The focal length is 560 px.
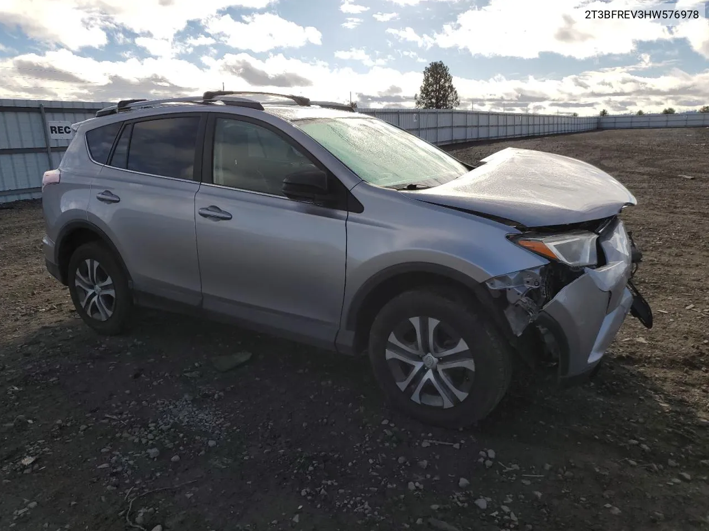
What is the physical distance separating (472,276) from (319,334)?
103cm

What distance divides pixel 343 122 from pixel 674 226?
20.1 feet

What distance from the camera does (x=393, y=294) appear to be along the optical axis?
3.18m

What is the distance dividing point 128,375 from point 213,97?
6.83ft

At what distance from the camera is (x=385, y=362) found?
125 inches

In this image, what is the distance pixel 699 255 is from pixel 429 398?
15.9ft

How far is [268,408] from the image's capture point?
346cm

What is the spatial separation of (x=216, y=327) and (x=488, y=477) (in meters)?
2.70

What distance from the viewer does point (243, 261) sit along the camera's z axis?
352 centimetres

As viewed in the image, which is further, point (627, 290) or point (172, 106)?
point (172, 106)

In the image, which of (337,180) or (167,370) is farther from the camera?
(167,370)

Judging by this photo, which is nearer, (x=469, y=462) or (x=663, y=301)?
(x=469, y=462)

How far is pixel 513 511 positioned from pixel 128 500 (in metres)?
1.80

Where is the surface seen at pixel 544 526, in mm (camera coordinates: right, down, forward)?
(830, 1140, 2444)

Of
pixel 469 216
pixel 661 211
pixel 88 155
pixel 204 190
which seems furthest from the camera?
pixel 661 211

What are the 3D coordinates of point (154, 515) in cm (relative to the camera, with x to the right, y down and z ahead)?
(-92, 115, 256)

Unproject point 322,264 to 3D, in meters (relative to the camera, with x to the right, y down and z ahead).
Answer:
(-0.19, -0.01, 3.22)

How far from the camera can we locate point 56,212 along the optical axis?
4523 millimetres

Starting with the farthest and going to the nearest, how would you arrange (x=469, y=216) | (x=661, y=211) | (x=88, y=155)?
(x=661, y=211)
(x=88, y=155)
(x=469, y=216)

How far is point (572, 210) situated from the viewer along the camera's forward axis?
116 inches

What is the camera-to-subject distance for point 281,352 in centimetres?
420

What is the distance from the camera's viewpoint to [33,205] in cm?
1281

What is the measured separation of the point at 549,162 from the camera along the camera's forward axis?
158 inches
